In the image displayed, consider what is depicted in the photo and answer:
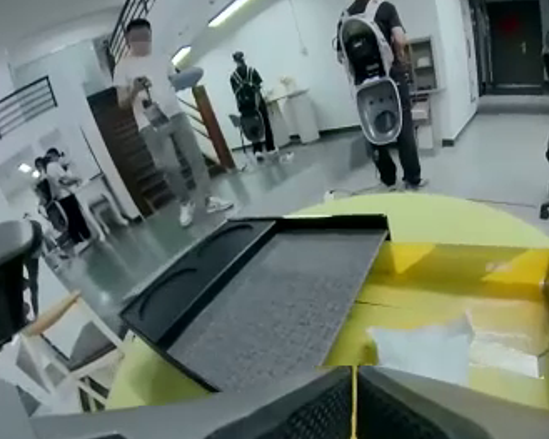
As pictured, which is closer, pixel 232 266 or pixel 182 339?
pixel 182 339

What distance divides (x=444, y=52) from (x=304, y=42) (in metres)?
2.008

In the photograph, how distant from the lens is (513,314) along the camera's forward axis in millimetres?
141

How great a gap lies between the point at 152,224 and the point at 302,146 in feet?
7.232

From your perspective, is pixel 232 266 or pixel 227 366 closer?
pixel 227 366

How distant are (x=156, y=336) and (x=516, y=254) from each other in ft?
1.100

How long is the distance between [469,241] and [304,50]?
13.244 ft

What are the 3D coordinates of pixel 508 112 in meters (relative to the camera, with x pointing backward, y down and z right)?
(-2.928, -1.995, 3.769)

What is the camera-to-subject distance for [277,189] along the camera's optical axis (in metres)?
2.308

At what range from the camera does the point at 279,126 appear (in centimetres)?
418.9

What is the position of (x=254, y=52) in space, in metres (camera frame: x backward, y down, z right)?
(-4.088, -2.837, -0.478)

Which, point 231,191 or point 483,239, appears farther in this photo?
point 231,191

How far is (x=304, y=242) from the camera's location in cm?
27.7

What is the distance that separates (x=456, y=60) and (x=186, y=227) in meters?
3.612

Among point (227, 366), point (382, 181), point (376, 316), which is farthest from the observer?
point (382, 181)

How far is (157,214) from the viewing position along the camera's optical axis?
329.2 centimetres

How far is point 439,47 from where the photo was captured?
2043 mm

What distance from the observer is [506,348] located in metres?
0.124

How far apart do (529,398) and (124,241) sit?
3.426 m

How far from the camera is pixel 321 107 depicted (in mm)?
3663

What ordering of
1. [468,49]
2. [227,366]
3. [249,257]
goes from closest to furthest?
[227,366]
[249,257]
[468,49]

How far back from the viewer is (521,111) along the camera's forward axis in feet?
9.105

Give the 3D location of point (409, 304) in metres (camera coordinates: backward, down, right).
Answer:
(-0.209, 0.083, 0.127)
